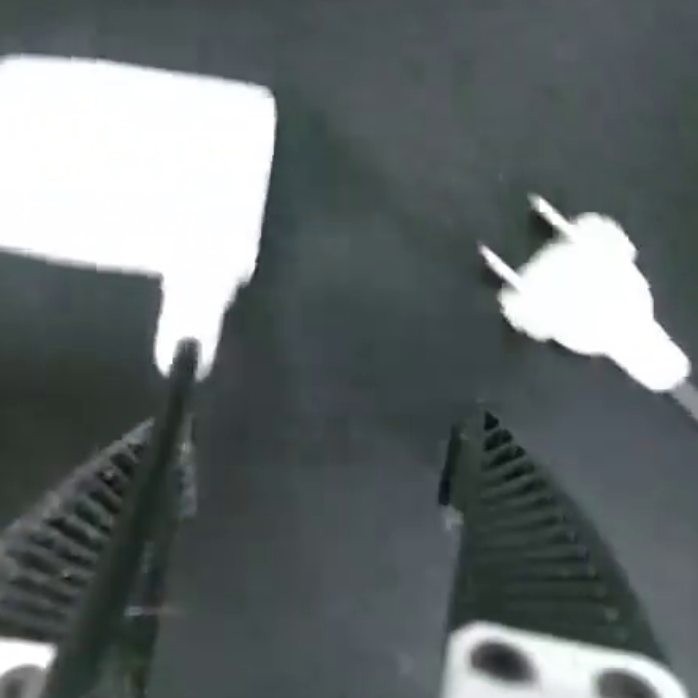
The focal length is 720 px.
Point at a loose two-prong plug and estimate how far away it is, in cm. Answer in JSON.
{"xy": [583, 292], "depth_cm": 13.8}
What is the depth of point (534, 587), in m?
0.087
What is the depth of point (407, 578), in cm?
18.7
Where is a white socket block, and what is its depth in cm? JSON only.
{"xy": [110, 159], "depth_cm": 12.1}
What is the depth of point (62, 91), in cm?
12.1
